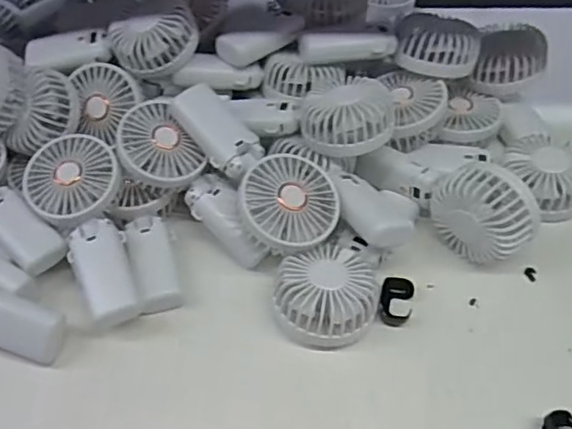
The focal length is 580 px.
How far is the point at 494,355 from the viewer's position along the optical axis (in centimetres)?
49.5

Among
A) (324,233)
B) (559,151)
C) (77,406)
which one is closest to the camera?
(77,406)

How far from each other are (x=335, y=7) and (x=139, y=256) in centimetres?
34.4

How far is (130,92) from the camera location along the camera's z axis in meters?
0.580

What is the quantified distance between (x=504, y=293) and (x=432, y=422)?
0.149m

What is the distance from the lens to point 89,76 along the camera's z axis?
57.3cm

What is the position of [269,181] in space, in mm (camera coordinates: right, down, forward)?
(-15, -29, 514)

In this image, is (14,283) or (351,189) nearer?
(14,283)

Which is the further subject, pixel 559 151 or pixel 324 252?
pixel 559 151

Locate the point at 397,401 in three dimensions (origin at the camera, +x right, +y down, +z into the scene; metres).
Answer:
(0.087, 0.147, 0.463)

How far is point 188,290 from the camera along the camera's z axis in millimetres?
515

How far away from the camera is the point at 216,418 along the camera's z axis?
1.454 feet

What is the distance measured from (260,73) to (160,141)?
153 mm

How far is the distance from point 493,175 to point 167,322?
0.306 m

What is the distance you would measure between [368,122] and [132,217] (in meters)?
0.242

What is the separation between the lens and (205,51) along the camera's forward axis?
604 millimetres

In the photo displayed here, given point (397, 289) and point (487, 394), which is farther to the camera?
point (397, 289)

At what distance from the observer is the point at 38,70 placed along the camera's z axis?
550 millimetres

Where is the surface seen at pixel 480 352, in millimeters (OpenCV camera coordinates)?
(159, 114, 496)

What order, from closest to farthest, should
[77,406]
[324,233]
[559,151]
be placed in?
[77,406] → [324,233] → [559,151]

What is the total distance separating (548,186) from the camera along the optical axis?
58.1 cm

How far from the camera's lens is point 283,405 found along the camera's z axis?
0.458m

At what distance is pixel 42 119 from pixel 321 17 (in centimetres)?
31.0
